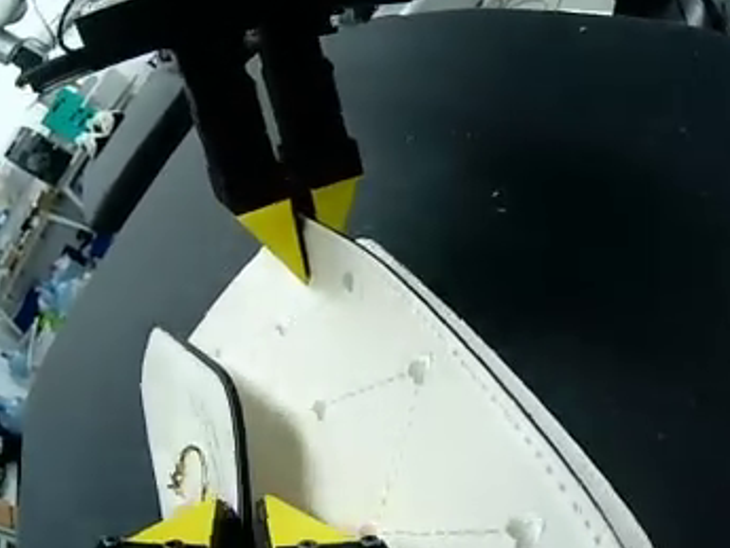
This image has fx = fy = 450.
Estimate depth: the spot at pixel (1, 436). Give it in cm.
=> Roughly 236.7 centimetres.
Quick check: how far is the spot at pixel (472, 331) from the spot at pixel (394, 231), in cm?
=> Roughly 7.8 centimetres.
Please report the distance between the lens and the spot at pixel (132, 259). Give it in cm.
=> Roughly 51.0 centimetres.
Of the two, the spot at pixel (472, 331) and the spot at pixel (142, 436), which is closest to the camera?
=> The spot at pixel (472, 331).
What's nearer the camera in this picture, the spot at pixel (623, 411) or the spot at pixel (394, 231)?
=> The spot at pixel (623, 411).
